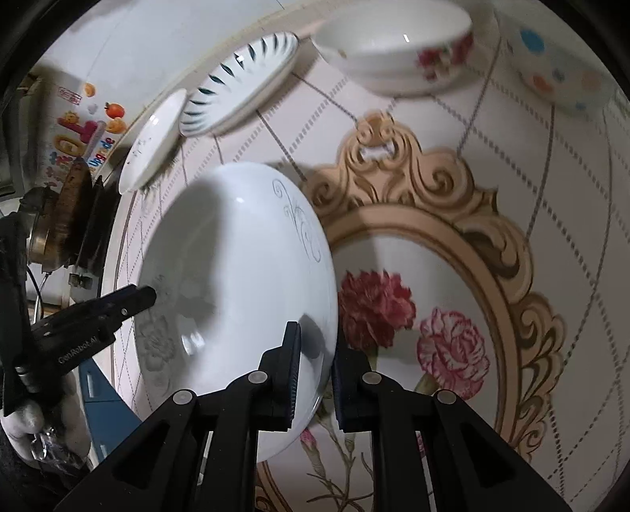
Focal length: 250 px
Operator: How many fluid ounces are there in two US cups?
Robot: Two US cups hold 16 US fluid ounces.
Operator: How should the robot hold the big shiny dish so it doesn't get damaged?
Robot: Gently, by the rim
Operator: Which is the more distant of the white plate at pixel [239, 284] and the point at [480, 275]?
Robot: The white plate at pixel [239, 284].
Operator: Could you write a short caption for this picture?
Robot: A black gripper reaches for a white dish on a flower-patterned tablecloth.
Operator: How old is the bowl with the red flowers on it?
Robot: The photo doesn't show how old the bowl is.
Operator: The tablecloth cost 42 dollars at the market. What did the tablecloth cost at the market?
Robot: The tablecloth cost 42 dollars.
